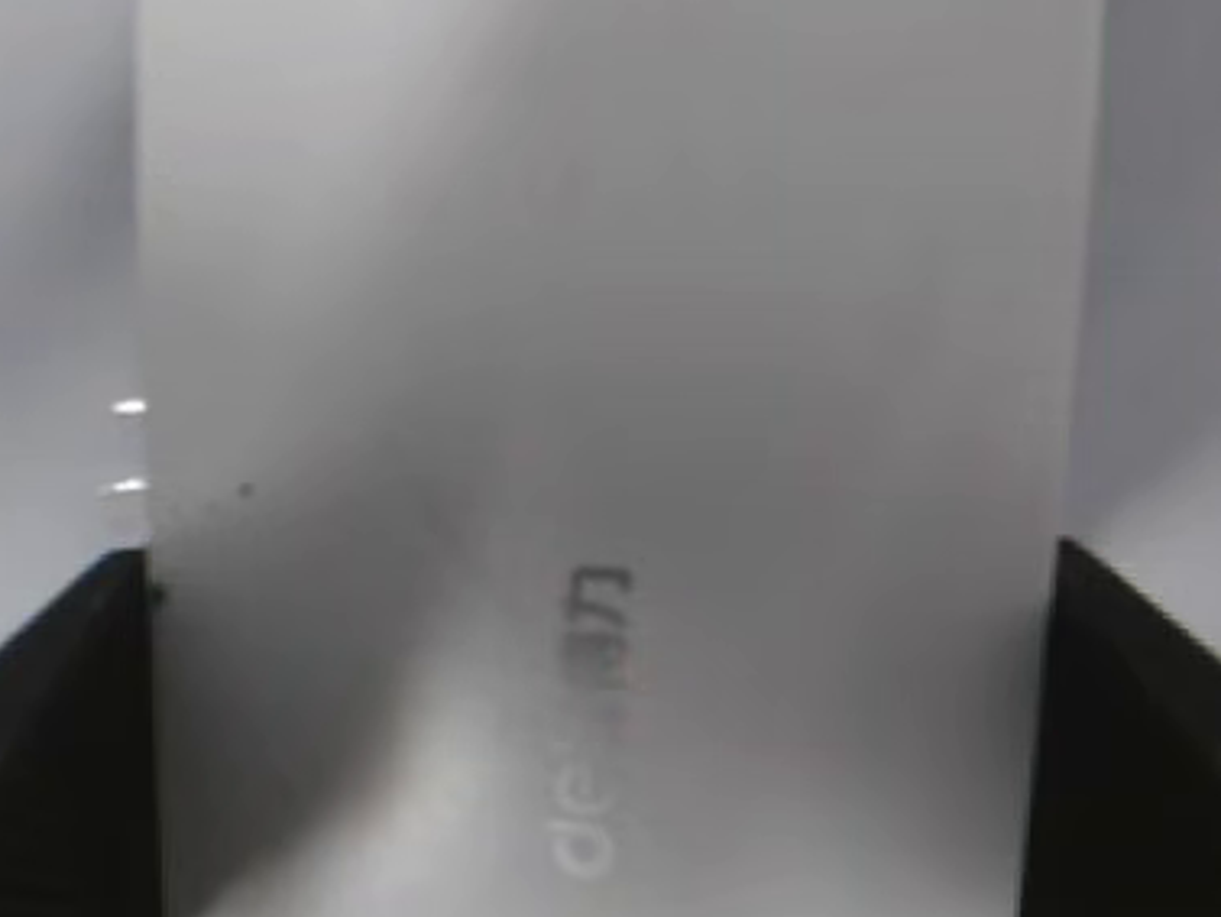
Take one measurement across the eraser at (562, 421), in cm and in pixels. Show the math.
True size ≈ 6.1 cm
Endpoints: (147, 421), (1067, 421)
Size in pixels = 1067 - 147 = 920 px
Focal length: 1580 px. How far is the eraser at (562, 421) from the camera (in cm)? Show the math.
Depth = focal length * true size / size in pixels = 1580 * 6.1 / 920 = 10.5 cm
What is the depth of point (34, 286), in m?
0.147
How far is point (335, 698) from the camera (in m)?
0.108
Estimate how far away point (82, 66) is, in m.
0.142
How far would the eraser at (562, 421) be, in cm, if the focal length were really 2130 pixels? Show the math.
Depth = focal length * true size / size in pixels = 2130 * 6.1 / 920 = 14.1 cm
